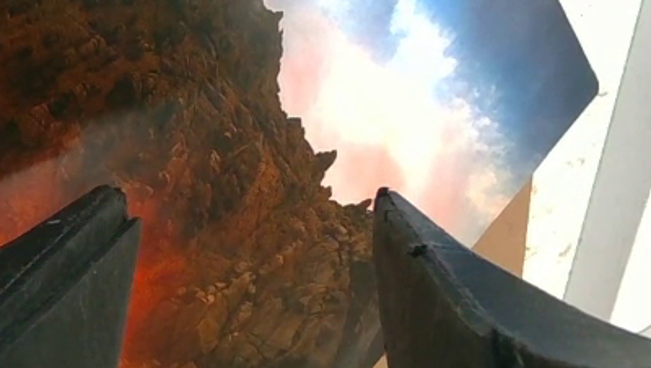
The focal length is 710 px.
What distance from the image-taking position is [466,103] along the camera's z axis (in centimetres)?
24.1

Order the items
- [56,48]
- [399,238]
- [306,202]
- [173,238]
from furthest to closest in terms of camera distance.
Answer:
[306,202] → [173,238] → [56,48] → [399,238]

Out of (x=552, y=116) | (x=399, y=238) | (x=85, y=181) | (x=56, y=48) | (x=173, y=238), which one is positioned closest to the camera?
(x=399, y=238)

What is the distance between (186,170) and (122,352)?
59mm

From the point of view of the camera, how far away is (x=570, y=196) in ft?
1.031

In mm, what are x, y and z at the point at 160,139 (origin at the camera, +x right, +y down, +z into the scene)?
(-42, -11, 176)

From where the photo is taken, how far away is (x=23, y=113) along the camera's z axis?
0.151m

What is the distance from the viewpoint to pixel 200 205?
0.194 m

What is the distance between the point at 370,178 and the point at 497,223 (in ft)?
0.268

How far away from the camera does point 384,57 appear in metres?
0.208

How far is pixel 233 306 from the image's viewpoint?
221 millimetres

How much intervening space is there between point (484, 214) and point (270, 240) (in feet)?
0.327

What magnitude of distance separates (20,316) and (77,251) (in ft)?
0.078

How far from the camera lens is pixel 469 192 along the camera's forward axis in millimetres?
266

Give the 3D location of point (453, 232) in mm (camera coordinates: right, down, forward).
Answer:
(48, 18, 272)

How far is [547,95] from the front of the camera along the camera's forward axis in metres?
0.267

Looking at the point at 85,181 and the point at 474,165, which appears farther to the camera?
the point at 474,165

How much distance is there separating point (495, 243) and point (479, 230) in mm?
18

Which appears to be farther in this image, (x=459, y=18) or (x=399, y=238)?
(x=459, y=18)

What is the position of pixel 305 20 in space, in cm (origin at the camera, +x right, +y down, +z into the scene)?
(-0.6, -4.4, 18.4)

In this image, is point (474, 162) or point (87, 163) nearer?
point (87, 163)

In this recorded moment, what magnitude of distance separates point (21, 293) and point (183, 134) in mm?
96

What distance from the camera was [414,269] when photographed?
0.344 ft
